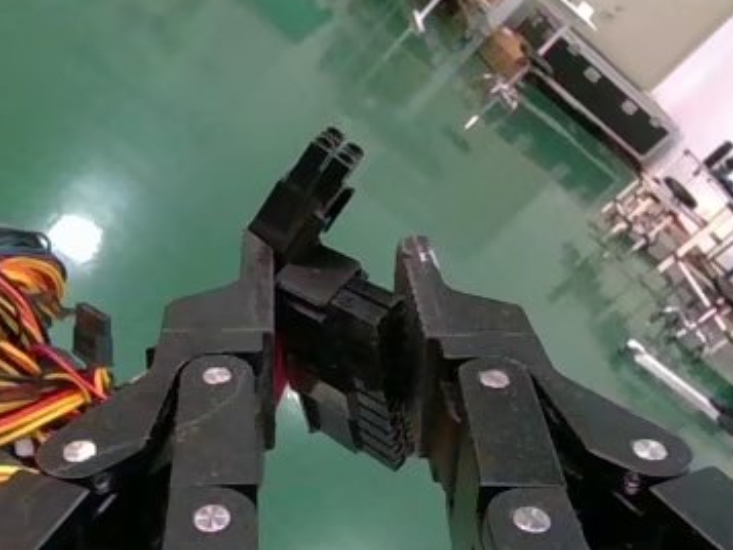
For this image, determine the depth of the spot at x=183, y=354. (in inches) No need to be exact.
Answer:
It's roughly 5 in from the lens.
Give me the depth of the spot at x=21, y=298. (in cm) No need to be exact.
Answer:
Close to 32 cm.
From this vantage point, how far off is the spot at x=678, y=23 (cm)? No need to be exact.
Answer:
The spot at x=678, y=23 sits about 773 cm away.
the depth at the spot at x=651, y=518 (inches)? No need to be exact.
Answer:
Depth: 4 in.
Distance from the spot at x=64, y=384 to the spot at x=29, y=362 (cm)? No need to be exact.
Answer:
About 4 cm.
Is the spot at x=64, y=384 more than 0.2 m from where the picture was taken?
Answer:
yes
